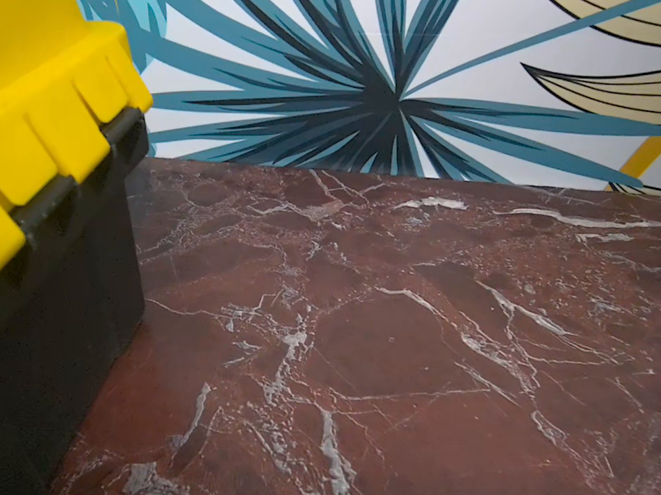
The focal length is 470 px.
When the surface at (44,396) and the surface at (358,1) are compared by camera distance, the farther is the surface at (358,1).
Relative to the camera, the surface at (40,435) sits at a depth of 16.3 centimeters.
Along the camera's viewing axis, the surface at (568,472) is 23.2 centimeters out.
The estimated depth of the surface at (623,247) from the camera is 37.3 centimeters.
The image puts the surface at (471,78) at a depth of 41.9 centimeters.
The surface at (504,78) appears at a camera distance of 41.8 centimeters.
